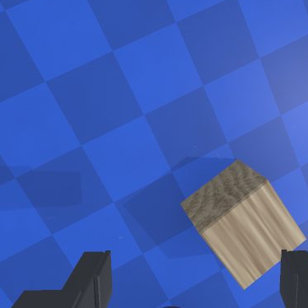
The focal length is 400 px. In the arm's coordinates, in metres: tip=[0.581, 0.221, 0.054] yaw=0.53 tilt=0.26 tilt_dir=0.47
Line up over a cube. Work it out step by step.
Cube: pixel (243, 221)
Where the gripper would land: (156, 192)
Error right in the image: about 0.043 m
Error up in the image: about -0.004 m
Image right, in the arm's axes = (cos(yaw), sin(yaw)) = (cos(0.53), sin(0.53)) = (0.863, 0.506)
Image up, in the arm's axes = (-sin(yaw), cos(yaw)) = (-0.506, 0.863)
Move = error right * image right + error up * image up = 0.043 * (0.863, 0.506) + (-0.004) * (-0.506, 0.863) = (0.039, 0.018) m
Target = tip + move = (0.581, 0.221) + (0.039, 0.018) = (0.620, 0.239) m
Length of the move = sqrt(0.039^2 + 0.018^2) = 0.043 m
Lined up before moving (within 0.02 m)? 0.043 >= 0.02, so no
